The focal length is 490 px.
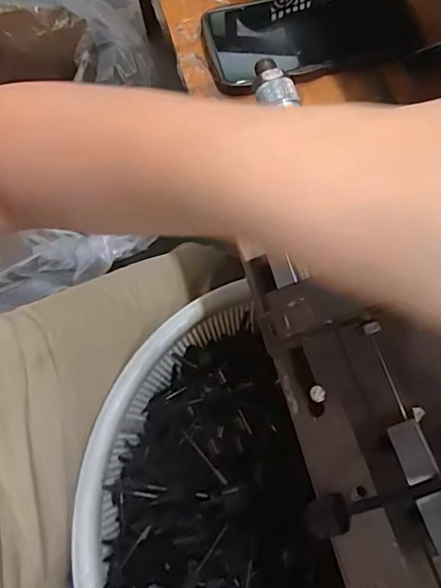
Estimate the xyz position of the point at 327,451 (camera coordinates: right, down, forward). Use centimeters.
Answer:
(5.4, 7.2, 26.7)

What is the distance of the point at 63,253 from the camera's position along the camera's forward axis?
0.606m

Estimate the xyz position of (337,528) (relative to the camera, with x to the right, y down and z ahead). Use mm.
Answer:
(54, 97, 249)

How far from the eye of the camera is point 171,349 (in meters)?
0.504

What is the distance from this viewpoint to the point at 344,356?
10.63 inches

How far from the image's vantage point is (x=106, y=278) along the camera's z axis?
1.805 feet

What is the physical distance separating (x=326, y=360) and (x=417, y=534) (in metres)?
0.082

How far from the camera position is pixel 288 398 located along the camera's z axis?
276mm

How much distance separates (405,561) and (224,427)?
0.223 metres

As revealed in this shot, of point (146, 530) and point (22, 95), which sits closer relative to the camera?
point (22, 95)

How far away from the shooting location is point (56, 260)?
1.998 ft

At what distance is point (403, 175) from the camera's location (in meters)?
0.096

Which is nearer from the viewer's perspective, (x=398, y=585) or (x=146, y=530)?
(x=398, y=585)

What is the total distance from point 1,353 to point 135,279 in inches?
5.84

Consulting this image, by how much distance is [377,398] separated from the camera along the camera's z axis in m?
0.264

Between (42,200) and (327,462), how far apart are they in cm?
18.3

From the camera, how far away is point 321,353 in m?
0.273

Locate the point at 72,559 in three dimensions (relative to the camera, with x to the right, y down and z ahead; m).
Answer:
(-0.106, 0.183, 0.441)

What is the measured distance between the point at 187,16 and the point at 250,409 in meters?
0.336

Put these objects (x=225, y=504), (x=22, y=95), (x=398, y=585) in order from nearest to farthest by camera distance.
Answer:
(x=22, y=95) → (x=398, y=585) → (x=225, y=504)

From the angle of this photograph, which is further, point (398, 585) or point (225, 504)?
point (225, 504)

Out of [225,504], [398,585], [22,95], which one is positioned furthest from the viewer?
[225,504]

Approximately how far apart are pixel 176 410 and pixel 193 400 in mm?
22
